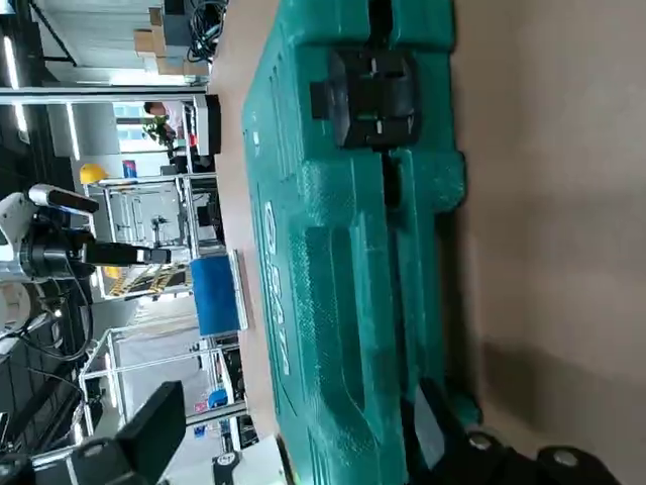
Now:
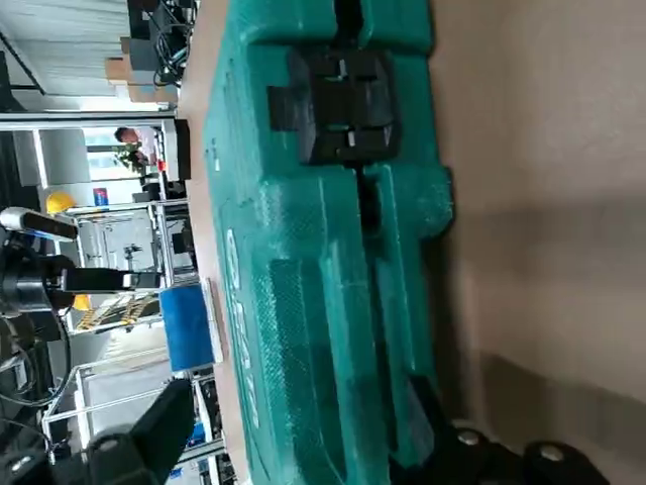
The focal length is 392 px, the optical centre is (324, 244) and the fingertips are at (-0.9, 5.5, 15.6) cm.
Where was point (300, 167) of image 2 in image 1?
[335, 150]
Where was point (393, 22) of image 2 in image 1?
[419, 26]
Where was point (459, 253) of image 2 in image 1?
[468, 226]
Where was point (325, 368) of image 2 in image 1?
[349, 319]
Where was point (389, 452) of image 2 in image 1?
[400, 393]
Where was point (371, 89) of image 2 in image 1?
[398, 84]
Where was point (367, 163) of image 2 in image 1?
[392, 147]
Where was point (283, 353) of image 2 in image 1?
[314, 307]
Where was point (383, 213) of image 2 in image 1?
[403, 190]
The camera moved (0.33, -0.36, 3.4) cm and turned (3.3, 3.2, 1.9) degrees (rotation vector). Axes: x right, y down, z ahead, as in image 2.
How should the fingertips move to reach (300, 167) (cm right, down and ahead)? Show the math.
Same point in image 1: (335, 150)
Lens distortion: small, but the point shifts too little to triangulate reliably
Depth ≈ 15.8 cm
Right of the camera = (x - centre x) · depth / focal length = (300 - 324) · 15.8 / 392 = -1.0 cm
Down from the camera = (y - centre y) · depth / focal length = (167 - 244) · 15.8 / 392 = -3.1 cm
From the fingertips = (right, down, depth) - fingertips = (-1.0, -3.1, 15.8) - (-0.9, 5.5, 15.6) = (-0.1, -8.6, 0.2) cm
Between the fingers? no
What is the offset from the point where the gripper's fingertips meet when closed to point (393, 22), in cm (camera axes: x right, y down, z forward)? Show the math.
Same point in image 1: (419, 26)
Lens distortion: small
Without the rotation = (419, 26) rotated by (-3.3, -3.2, -1.9) degrees = (387, 54)
Disparity in y = 54 - 22 = 32 px
Pixels from centre = 54 - 244 = -190 px
Depth = (focal length · move down - pixels from centre · move ahead) / disparity = (392 · (-0.36) - (-190) · 3.4) / 32 = (-141.12 - (-646)) / 32 = 504.88 / 32 = 15.8 cm
Right of the camera = (x - centre x) · depth / focal length = (393 - 324) · 15.8 / 392 = 2.8 cm
Down from the camera = (y - centre y) · depth / focal length = (22 - 244) · 15.8 / 392 = -8.9 cm
From the fingertips = (right, down, depth) - fingertips = (2.8, -8.9, 15.8) - (-0.9, 5.5, 15.6) = (3.7, -14.4, 0.2) cm
Between the fingers? no
